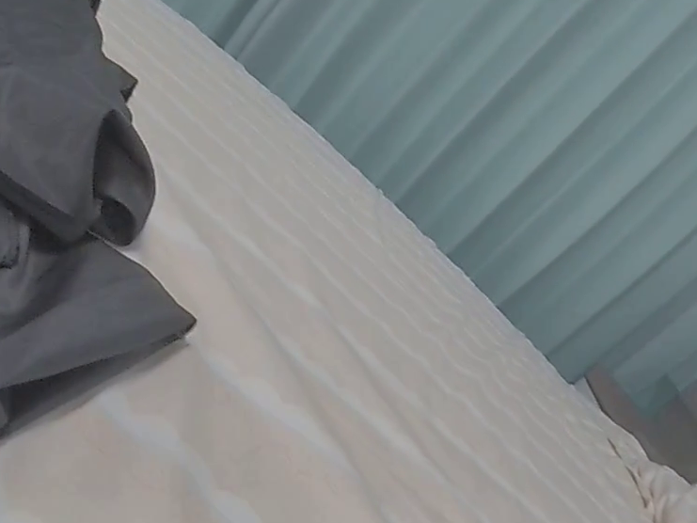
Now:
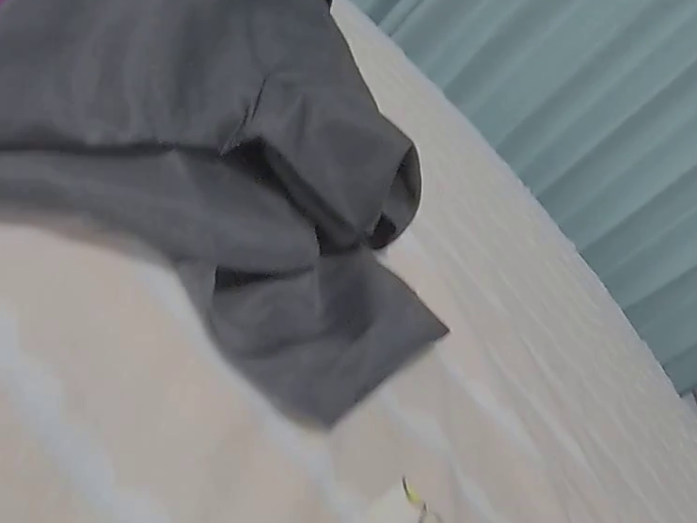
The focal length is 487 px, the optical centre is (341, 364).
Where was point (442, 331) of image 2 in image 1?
[188, 322]
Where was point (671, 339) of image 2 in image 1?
[554, 325]
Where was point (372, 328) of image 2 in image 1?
[50, 317]
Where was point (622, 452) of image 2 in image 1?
[481, 442]
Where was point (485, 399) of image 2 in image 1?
[267, 396]
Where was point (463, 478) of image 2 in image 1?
[214, 490]
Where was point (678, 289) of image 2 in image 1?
[555, 275]
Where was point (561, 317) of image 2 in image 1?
[404, 307]
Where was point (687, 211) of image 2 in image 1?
[553, 196]
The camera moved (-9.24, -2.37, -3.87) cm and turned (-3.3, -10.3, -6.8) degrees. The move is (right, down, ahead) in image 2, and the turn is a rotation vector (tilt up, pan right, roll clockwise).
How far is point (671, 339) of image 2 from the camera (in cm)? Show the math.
In image 1: (554, 325)
Lens distortion: too large to triangulate
Estimated depth ≈ 123.7 cm
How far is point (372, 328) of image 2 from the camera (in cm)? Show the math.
In image 1: (50, 317)
Lens distortion: too large to triangulate
Estimated depth ≈ 22.8 cm
